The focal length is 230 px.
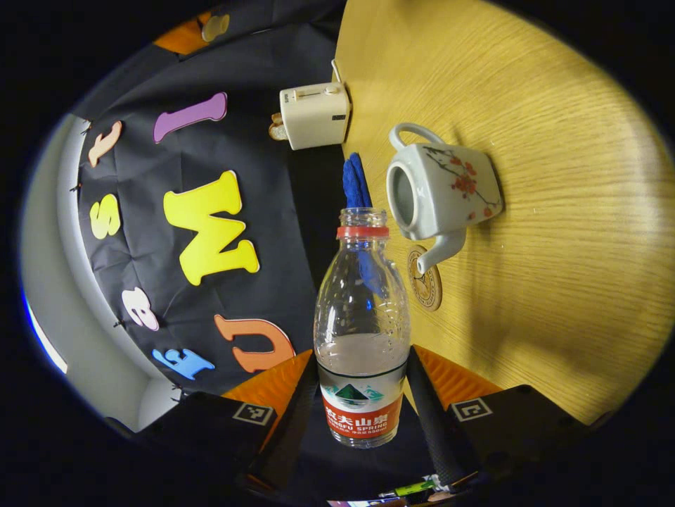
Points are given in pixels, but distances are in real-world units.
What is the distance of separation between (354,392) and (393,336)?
4.1 centimetres

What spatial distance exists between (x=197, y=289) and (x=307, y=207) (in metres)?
0.507

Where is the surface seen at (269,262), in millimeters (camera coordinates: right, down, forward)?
(-203, 29, 648)

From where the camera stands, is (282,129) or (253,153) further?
(253,153)

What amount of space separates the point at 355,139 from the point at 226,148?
411 millimetres

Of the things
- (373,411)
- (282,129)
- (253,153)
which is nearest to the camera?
(373,411)

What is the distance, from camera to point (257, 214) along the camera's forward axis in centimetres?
61.7

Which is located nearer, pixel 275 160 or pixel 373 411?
pixel 373 411

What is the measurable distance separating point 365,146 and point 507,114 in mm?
350

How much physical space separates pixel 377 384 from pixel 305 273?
0.565 m

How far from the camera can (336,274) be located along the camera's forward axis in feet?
0.365

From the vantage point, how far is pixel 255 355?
71.3 cm

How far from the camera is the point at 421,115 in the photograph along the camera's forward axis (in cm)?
17.1

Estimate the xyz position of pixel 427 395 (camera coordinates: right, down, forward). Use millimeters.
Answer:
(38, 72, 75)

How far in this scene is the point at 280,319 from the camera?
68.4 cm

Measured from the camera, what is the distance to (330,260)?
64.0 cm

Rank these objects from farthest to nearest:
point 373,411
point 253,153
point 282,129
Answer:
point 253,153
point 282,129
point 373,411

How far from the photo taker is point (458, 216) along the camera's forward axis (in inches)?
3.81

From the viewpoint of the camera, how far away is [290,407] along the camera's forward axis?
72 millimetres

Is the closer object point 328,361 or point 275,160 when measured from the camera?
point 328,361

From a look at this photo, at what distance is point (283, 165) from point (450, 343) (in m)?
0.623

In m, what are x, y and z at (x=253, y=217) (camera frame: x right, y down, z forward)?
(-0.247, -0.119, 0.618)

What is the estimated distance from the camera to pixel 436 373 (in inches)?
3.55
